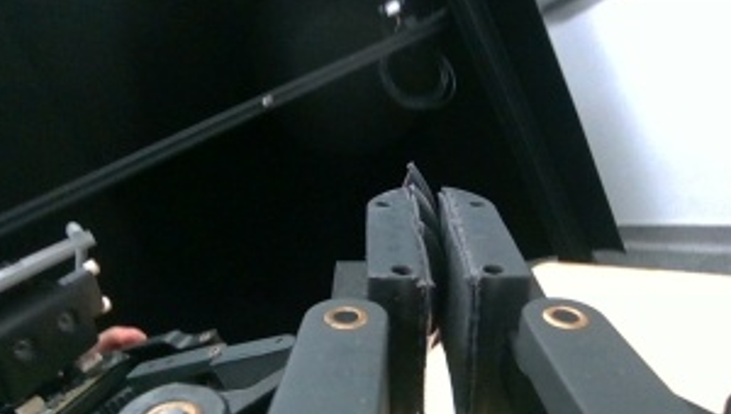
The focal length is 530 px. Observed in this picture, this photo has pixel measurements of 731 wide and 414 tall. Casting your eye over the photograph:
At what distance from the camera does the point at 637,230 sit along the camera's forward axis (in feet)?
6.030

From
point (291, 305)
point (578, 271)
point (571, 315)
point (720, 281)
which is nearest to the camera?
point (571, 315)

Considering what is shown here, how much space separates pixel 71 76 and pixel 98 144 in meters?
0.174

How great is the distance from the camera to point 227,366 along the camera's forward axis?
19.0cm

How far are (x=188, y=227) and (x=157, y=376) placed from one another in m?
1.240

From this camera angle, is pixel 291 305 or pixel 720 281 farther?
pixel 291 305

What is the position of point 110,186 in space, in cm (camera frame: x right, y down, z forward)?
(-62.8, -5.2, 132.4)

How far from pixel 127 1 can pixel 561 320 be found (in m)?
1.522

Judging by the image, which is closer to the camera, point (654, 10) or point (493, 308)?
point (493, 308)

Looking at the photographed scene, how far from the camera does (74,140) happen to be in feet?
4.282

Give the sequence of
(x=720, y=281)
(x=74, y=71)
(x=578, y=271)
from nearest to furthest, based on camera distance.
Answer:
(x=720, y=281) < (x=578, y=271) < (x=74, y=71)

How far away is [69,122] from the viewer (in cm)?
130.0

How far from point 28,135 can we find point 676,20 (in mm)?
1702

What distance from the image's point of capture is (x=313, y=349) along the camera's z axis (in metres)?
0.065

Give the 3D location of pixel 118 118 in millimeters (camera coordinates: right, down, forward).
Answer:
(-620, -224, 1341)

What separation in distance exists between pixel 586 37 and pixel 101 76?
4.666 feet

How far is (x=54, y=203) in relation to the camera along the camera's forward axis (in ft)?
4.182

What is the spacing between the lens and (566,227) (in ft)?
5.378

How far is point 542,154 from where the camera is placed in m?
1.607

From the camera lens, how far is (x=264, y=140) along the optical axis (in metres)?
1.477

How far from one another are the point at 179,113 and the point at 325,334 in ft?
4.716

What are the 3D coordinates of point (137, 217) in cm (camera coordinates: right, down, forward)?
(-57.1, 2.7, 134.7)
